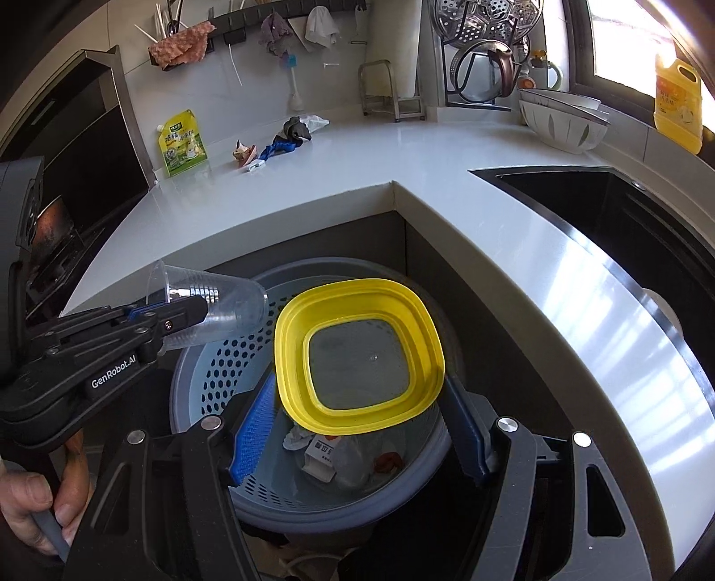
### depth of point x=404, y=150
Around 35.4 cm

### If I'm looking through this camera, how far away is point x=418, y=240?
Around 30.5 cm

### What is the distance between the camera and point x=394, y=229?
Around 32.4 cm

